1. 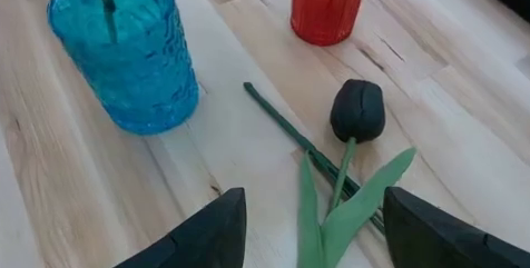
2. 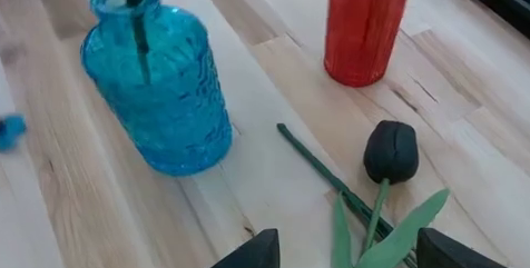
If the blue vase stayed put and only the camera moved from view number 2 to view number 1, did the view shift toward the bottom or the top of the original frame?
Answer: The bottom.
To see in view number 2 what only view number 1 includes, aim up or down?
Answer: Down.
